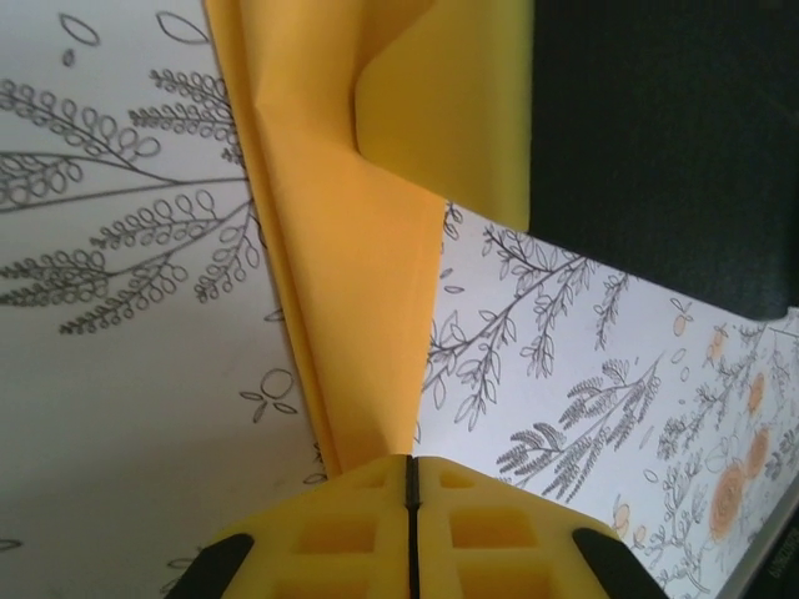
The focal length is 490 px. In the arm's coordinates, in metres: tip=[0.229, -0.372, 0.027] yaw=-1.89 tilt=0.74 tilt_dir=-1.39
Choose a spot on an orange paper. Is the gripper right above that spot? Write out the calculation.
Orange paper: pixel (351, 230)
Going straight down, the gripper lands at: (385, 461)
Gap right in the image ≈ -0.007 m
Gap up in the image ≈ 0.047 m
Image right, in the arm's axes = (cos(yaw), sin(yaw)) = (cos(-1.89), sin(-1.89)) = (-0.314, -0.949)
Image up, in the arm's axes = (-sin(yaw), cos(yaw)) = (0.949, -0.314)
Move = gap right × image right + gap up × image up = -0.007 × (-0.314, -0.949) + 0.047 × (0.949, -0.314) = (0.047, -0.008) m
Goal = tip + move = (0.229, -0.372) + (0.047, -0.008) = (0.276, -0.380) m
Distance to move = √(0.047² + (-0.008)²) = 0.048 m
Lined up (within 0.02 m)? 0.048 ≥ 0.02, so no
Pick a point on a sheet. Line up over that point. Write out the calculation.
Sheet: pixel (619, 398)
Going straight down, the gripper lands at: (385, 461)
Gap right in the image ≈ 0.098 m
Gap up in the image ≈ -0.009 m (measured parallel to the ground, though from here the point appears above the landing spot)
Image right, in the arm's axes = (cos(yaw), sin(yaw)) = (cos(-1.89), sin(-1.89)) = (-0.314, -0.949)
Image up, in the arm's axes = (-sin(yaw), cos(yaw)) = (0.949, -0.314)
Move = gap right × image right + gap up × image up = 0.098 × (-0.314, -0.949) + (-0.009) × (0.949, -0.314) = (-0.039, -0.090) m
Goal = tip + move = (0.229, -0.372) + (-0.039, -0.090) = (0.190, -0.462) m
Distance to move = √((-0.039)² + (-0.090)²) = 0.098 m
Already lined up (within 0.02 m)? 0.098 ≥ 0.02, so no
